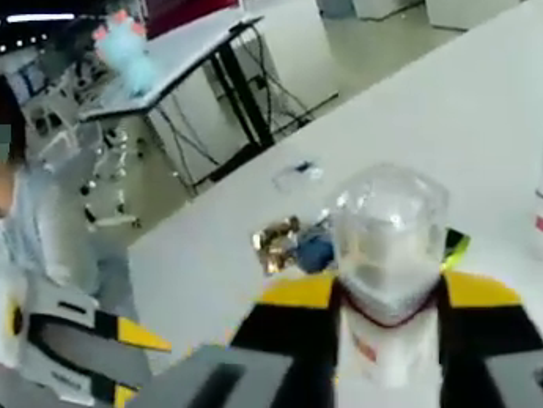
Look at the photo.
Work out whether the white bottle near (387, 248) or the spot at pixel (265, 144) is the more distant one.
the spot at pixel (265, 144)

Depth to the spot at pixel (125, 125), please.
128.8 inches

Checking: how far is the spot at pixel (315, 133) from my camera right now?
19.4 inches

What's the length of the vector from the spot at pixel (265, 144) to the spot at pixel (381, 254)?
30.1 inches

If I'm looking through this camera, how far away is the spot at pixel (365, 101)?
19.7 inches

